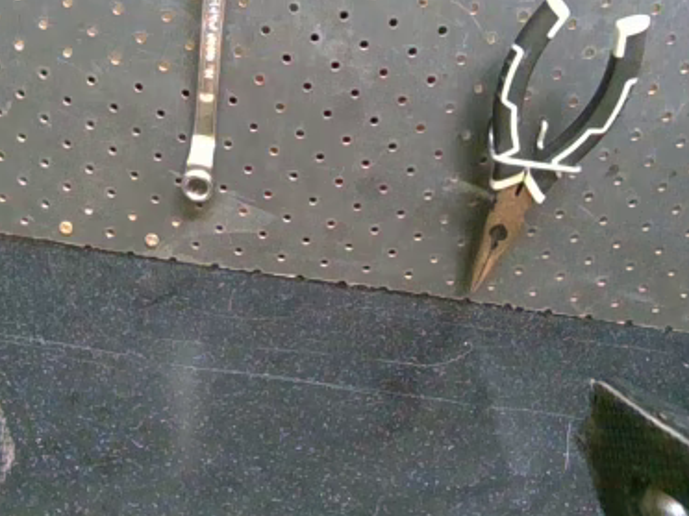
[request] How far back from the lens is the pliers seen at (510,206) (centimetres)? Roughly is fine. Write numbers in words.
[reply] Thirty-two centimetres.
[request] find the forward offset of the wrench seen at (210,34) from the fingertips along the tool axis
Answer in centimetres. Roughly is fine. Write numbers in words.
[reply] Twenty-four centimetres.
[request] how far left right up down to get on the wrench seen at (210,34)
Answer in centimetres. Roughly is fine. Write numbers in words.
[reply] Left five centimetres, up one centimetre.
